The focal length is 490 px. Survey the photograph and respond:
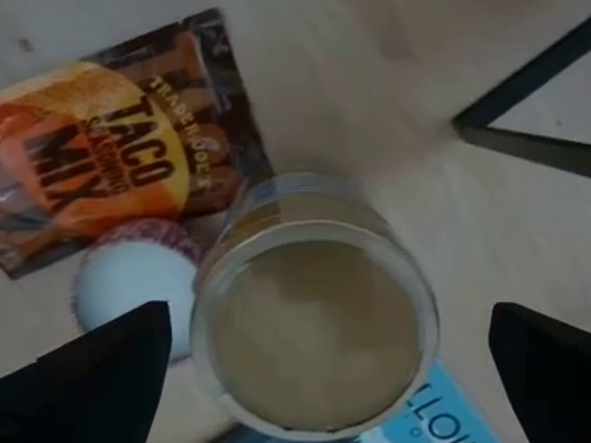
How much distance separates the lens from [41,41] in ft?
0.650

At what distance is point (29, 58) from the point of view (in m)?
0.200

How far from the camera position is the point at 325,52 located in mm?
202

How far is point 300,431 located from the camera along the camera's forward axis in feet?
0.399

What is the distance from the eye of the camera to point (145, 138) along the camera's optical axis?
203 millimetres

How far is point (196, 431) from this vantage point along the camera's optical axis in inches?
9.85

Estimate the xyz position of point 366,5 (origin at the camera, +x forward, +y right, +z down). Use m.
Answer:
(0.197, 0.028, -0.085)

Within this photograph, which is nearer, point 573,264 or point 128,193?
point 128,193

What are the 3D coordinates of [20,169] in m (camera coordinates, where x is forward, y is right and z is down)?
(0.196, -0.111, -0.021)

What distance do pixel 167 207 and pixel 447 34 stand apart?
0.442ft

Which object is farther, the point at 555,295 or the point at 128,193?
the point at 555,295

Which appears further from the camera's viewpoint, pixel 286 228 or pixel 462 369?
pixel 462 369

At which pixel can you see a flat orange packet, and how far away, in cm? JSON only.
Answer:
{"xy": [91, 137], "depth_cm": 19.8}

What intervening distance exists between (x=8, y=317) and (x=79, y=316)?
2.45 inches

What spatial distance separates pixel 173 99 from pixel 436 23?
110 millimetres

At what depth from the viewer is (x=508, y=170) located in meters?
0.216

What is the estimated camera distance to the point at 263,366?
0.385ft

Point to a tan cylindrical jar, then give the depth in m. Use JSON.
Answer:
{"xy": [312, 304], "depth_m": 0.113}

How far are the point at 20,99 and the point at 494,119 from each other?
0.194 metres
